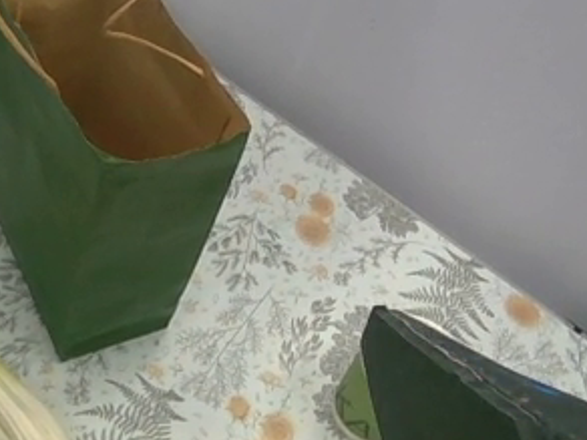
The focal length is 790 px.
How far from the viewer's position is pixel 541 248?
92.5 cm

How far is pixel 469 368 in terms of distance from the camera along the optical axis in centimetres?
11.4

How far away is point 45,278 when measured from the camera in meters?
0.630

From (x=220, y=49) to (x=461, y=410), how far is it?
93.0cm

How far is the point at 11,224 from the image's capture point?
0.679 meters

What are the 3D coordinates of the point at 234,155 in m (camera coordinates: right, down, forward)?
(-0.041, -0.043, 0.539)

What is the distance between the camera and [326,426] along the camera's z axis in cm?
72.5

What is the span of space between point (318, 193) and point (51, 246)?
37.9 cm

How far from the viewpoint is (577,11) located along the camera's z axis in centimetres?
76.9

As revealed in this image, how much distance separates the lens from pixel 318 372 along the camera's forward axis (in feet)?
2.485

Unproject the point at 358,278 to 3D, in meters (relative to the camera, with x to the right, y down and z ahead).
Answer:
(0.065, 0.061, 0.846)

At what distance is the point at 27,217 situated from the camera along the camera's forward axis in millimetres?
627

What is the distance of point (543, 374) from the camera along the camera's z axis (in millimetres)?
850

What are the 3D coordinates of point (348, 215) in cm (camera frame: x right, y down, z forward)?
(5.8, -0.4, 89.9)

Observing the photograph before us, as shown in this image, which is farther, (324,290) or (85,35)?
(324,290)

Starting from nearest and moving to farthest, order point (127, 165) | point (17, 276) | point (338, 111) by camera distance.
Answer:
point (127, 165)
point (17, 276)
point (338, 111)

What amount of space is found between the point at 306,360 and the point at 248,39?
41.7 centimetres

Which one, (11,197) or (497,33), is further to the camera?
(497,33)

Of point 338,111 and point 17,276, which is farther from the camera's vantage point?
point 338,111

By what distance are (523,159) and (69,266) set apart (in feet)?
1.684

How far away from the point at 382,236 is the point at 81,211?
44.2 centimetres

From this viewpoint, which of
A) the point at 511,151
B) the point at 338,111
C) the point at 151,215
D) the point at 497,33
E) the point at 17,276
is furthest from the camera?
the point at 338,111

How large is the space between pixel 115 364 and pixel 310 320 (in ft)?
0.671
